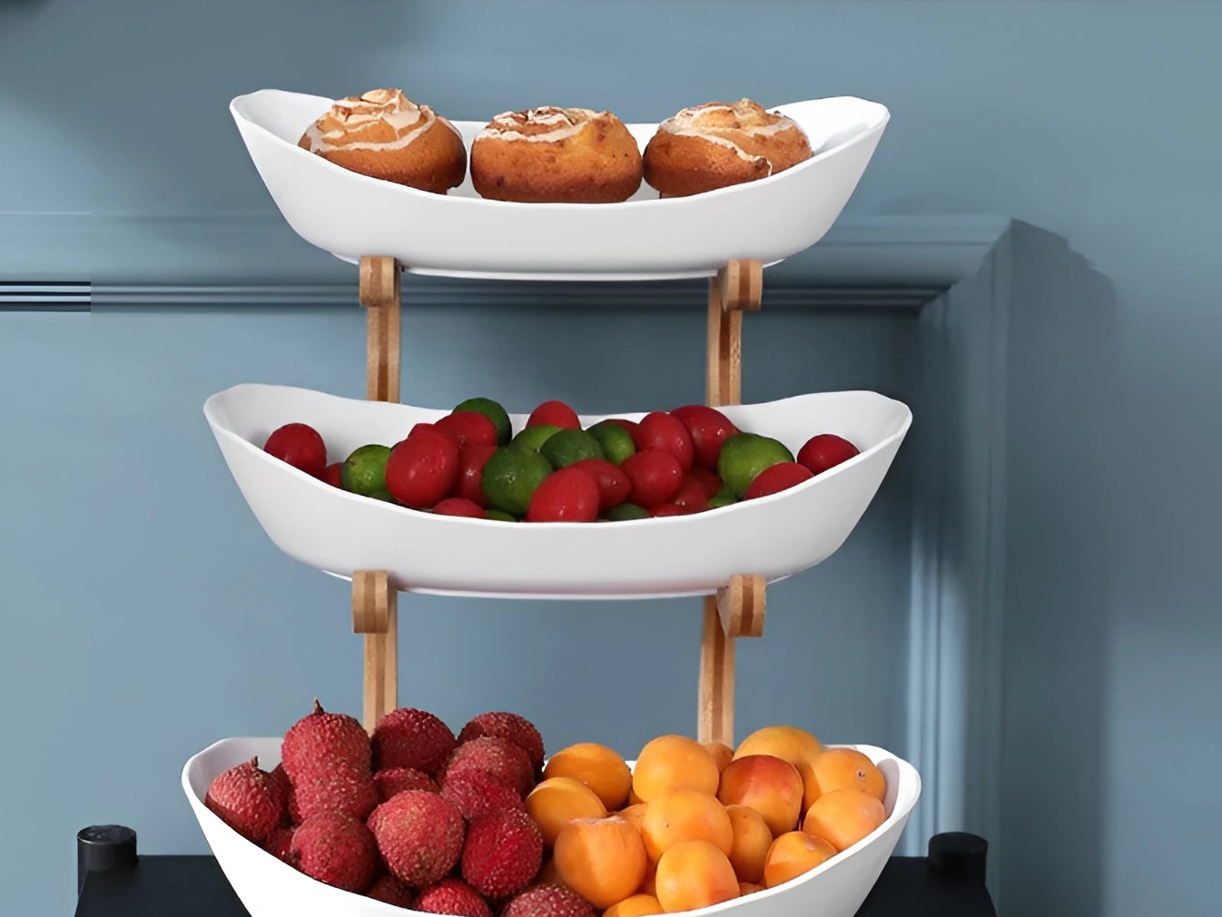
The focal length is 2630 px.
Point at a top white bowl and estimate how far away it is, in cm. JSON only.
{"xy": [556, 225], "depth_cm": 117.7}
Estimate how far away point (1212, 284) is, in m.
1.447
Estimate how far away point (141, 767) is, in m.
1.515
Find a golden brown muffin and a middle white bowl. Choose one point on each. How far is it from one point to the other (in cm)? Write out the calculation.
Golden brown muffin: pixel (721, 148), depth ≈ 119.1 cm
Middle white bowl: pixel (553, 547), depth ≈ 114.8 cm
Difference across the image ≈ 19.7 cm
Depth difference = 119.1 − 114.8 = 4.3 cm
Straight-line distance = √(difference across the image² + depth difference²) = √(19.7² + 4.3²) = 20.2 cm
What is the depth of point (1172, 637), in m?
1.485
